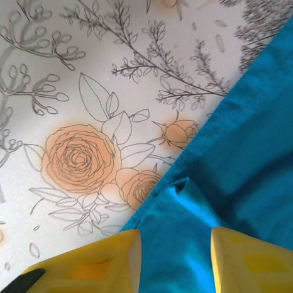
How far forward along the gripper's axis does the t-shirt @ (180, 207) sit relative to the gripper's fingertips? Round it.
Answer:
4 cm
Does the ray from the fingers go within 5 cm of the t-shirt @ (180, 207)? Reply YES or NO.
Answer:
YES
